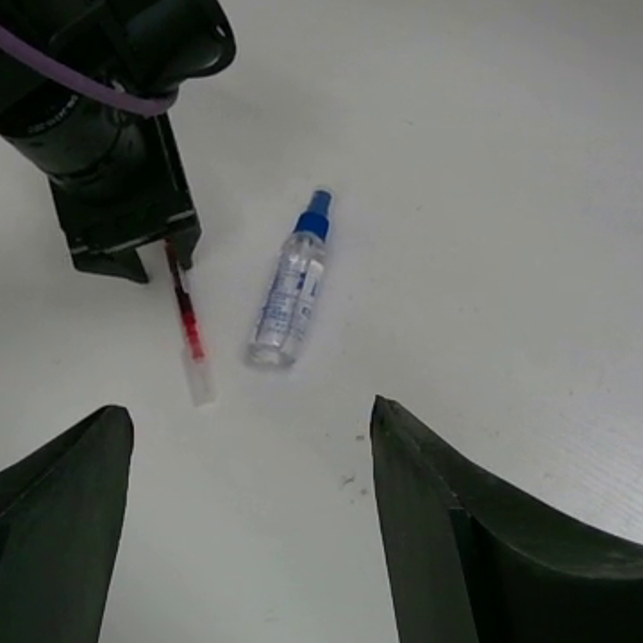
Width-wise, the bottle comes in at 3.2 centimetres.
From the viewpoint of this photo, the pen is 48.3 centimetres away.
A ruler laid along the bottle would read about 13.0 centimetres.
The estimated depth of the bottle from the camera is 46.1 centimetres.
